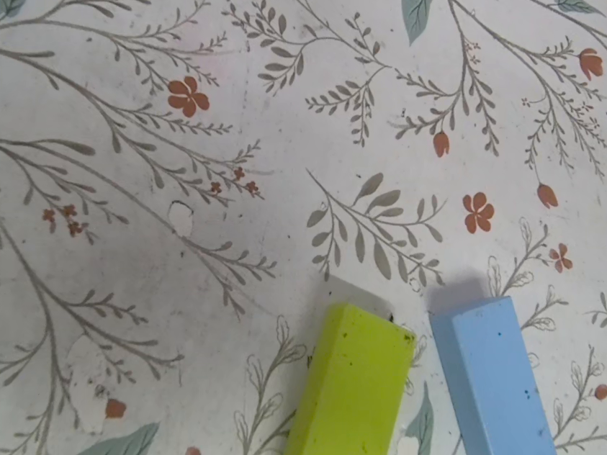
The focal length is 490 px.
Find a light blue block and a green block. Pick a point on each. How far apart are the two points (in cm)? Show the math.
Light blue block: at (496, 392), depth ≈ 17.9 cm
Green block: at (345, 410), depth ≈ 16.1 cm
Gap in the image plane ≈ 5.9 cm
Depth gap = 17.9 − 16.1 = 1.8 cm
Straight-line distance = √(gap in the image plane² + depth gap²) = √(5.9² + 1.8²) = 6.2 cm
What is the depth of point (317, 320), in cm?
17.9
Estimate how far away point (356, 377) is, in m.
0.164
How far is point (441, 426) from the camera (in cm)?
18.7
